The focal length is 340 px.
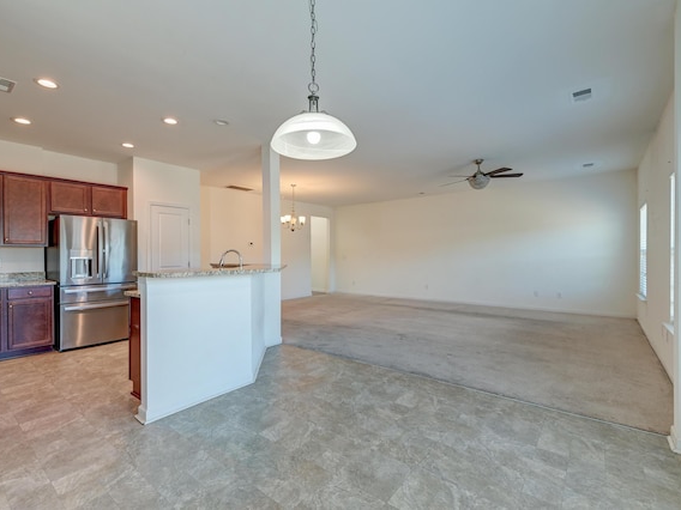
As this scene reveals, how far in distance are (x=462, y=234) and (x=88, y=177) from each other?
7.76 meters

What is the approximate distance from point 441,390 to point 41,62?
4.28 meters

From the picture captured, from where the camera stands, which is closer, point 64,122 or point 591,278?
point 64,122

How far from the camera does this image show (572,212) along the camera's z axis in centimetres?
706

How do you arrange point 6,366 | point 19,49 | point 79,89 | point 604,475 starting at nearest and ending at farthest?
point 604,475, point 19,49, point 79,89, point 6,366

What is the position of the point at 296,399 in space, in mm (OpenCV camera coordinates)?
(-381, 1248, 2895)

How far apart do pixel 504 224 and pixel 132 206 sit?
7.53 meters

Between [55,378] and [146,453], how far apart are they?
202 centimetres

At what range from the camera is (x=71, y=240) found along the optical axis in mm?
4273

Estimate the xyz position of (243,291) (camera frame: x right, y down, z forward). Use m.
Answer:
(-0.92, 0.35, 3.18)

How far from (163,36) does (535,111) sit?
3567 millimetres

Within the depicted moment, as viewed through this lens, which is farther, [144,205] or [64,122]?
[144,205]

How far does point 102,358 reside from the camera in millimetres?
3976

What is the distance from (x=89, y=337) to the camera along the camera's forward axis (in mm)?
4409

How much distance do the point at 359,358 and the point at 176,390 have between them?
2.04 metres

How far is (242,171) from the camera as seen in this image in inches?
236

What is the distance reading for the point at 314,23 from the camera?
2157 millimetres

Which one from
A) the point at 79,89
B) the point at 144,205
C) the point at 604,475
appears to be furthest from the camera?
the point at 144,205

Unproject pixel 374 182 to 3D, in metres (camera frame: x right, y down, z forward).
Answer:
(0.71, -1.53, 7.13)

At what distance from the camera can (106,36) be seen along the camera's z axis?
2.25 m

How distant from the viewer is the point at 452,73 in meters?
2.83

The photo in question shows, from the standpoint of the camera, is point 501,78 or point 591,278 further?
point 591,278

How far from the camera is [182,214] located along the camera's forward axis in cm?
566
